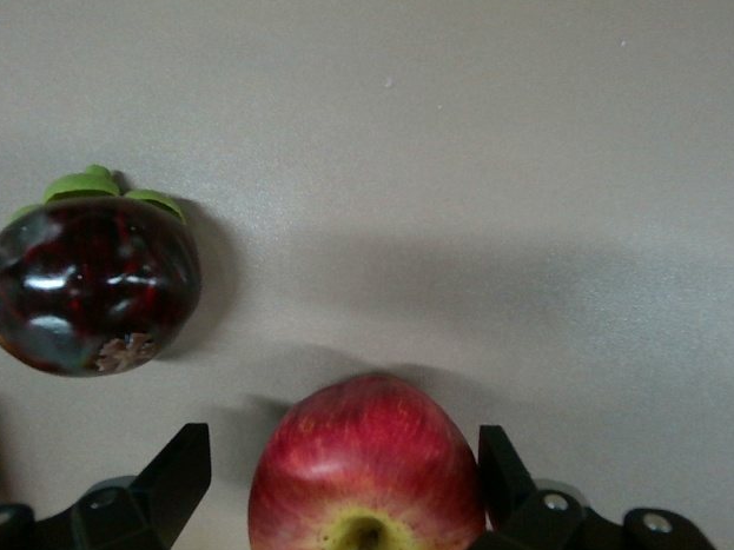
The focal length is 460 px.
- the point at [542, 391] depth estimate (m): 0.18
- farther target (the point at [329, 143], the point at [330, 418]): point at [329, 143]
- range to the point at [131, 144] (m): 0.17
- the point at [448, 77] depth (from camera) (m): 0.17
